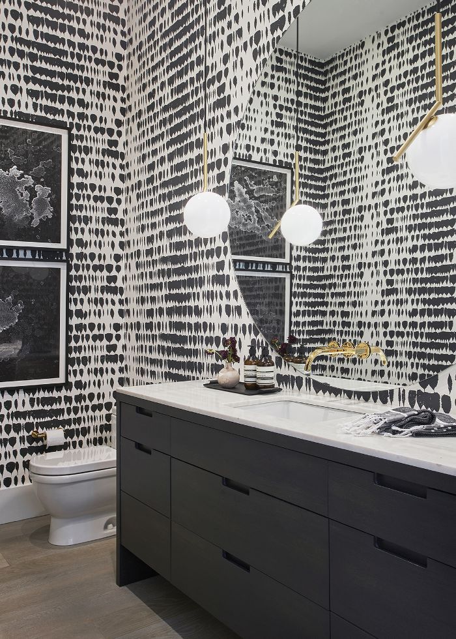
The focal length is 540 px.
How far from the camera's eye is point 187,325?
2.99 metres

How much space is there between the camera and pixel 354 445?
132 centimetres

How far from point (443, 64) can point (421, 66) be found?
0.08 metres

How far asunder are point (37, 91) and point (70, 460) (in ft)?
7.24

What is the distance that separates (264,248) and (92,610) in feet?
5.39

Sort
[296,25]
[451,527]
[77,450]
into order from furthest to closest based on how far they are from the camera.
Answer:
1. [77,450]
2. [296,25]
3. [451,527]

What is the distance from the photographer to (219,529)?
5.85 ft

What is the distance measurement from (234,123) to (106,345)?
169cm

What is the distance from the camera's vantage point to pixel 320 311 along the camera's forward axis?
207 cm

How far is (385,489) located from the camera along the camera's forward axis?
4.09ft

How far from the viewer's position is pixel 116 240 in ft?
11.9

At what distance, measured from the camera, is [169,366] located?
316 cm

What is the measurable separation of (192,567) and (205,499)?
0.29m

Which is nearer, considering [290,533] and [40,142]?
[290,533]

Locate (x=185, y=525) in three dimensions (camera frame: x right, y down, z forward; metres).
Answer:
(-0.15, 0.74, 1.96)

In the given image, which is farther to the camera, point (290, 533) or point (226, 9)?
point (226, 9)

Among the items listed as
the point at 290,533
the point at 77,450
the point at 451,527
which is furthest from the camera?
the point at 77,450

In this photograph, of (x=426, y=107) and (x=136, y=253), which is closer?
(x=426, y=107)

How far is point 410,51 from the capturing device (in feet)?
5.72

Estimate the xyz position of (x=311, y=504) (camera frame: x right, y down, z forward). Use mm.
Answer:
(219, 486, 1435)

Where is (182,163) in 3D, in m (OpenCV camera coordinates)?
(-0.25, -0.87, 3.04)

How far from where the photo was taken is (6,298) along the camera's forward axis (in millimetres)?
3209

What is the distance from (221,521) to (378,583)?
64cm
